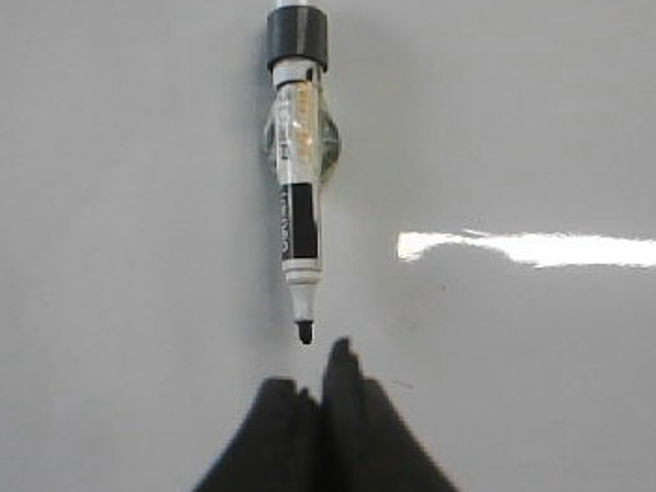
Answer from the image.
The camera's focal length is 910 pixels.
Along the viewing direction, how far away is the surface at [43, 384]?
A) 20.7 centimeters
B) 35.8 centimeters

B

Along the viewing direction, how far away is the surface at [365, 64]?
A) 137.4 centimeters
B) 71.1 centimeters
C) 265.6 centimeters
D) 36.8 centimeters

D

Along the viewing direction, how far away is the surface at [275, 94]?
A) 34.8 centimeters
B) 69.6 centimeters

A

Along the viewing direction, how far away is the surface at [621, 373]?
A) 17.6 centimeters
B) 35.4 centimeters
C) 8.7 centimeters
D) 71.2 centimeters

B

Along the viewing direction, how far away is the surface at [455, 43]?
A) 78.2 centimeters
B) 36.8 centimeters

B

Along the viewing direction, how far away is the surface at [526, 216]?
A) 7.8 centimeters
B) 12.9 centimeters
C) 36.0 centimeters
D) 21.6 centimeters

C

